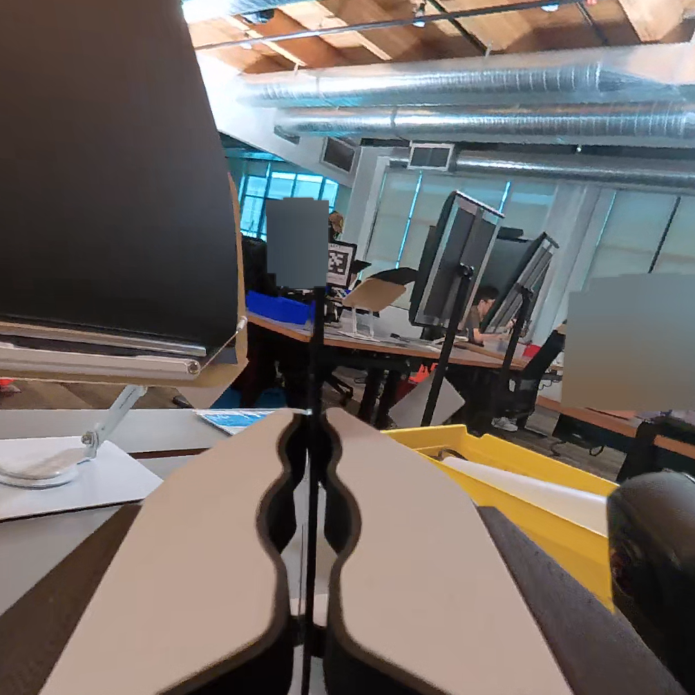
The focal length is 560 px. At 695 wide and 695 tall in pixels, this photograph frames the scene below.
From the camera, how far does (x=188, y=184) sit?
1.795 feet

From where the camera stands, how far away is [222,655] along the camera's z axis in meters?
0.062

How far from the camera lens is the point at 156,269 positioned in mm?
495

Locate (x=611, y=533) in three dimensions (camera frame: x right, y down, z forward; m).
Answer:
(0.082, 0.060, 0.170)

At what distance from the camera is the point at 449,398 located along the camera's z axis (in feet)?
11.621

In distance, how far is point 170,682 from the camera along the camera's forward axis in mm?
59

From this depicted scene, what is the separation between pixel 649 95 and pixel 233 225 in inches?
205.93

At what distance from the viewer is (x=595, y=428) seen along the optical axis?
1822mm

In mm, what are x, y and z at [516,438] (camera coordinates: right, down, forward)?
(1497, 876, 4955)

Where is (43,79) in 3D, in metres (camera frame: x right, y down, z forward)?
(-0.242, -0.203, 0.477)

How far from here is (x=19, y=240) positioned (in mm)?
416

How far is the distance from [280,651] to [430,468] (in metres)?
0.046

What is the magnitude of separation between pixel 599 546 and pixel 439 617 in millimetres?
433

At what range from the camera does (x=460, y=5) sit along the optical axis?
16.994ft

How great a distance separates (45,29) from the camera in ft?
1.643
